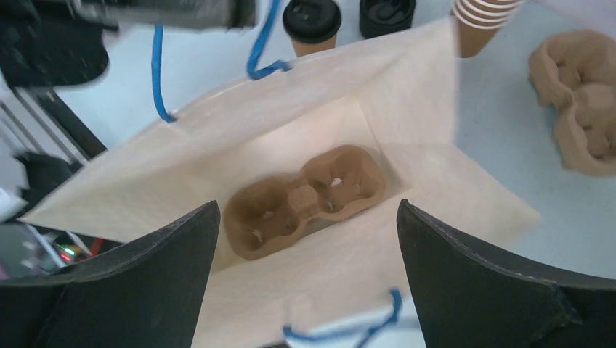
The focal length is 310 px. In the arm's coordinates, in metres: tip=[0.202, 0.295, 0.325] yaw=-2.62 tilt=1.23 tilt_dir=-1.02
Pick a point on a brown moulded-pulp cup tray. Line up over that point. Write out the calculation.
Brown moulded-pulp cup tray: pixel (336, 188)
Where the gripper would land: (329, 259)
Offset right in the image ≈ 0.014 m
Offset up in the image ≈ 0.102 m
Image right, in the arm's axes = (cos(yaw), sin(yaw)) = (cos(-2.62), sin(-2.62)) = (-0.867, -0.498)
Image up, in the arm's axes = (-sin(yaw), cos(yaw)) = (0.498, -0.867)
Move = offset right × image right + offset up × image up = 0.014 × (-0.867, -0.498) + 0.102 × (0.498, -0.867) = (0.039, -0.095) m
Goal = tip + move = (0.202, 0.295) + (0.039, -0.095) = (0.241, 0.200) m
Distance to move = √(0.039² + (-0.095)²) = 0.103 m
Lined up already (within 0.02 m)? 0.103 ≥ 0.02, so no
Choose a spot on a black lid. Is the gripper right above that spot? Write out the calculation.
Black lid: pixel (311, 16)
Where the gripper would land: (329, 259)
Offset right in the image ≈ -0.014 m
Offset up in the image ≈ 0.338 m
Image right, in the arm's axes = (cos(yaw), sin(yaw)) = (cos(-2.62), sin(-2.62)) = (-0.867, -0.498)
Image up, in the arm's axes = (-sin(yaw), cos(yaw)) = (0.498, -0.867)
Move = offset right × image right + offset up × image up = -0.014 × (-0.867, -0.498) + 0.338 × (0.498, -0.867) = (0.180, -0.286) m
Goal = tip + move = (0.202, 0.295) + (0.180, -0.286) = (0.382, 0.009) m
Distance to move = √(0.180² + (-0.286)²) = 0.338 m
Lined up (within 0.02 m)? 0.338 ≥ 0.02, so no
